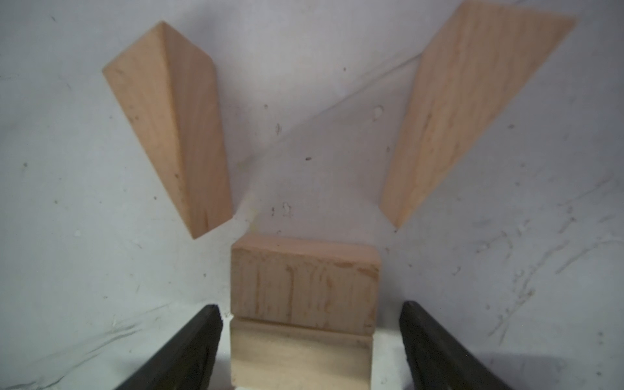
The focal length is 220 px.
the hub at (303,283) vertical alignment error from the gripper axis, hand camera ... Up: 0.018 m.
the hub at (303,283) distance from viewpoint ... 0.087 m.
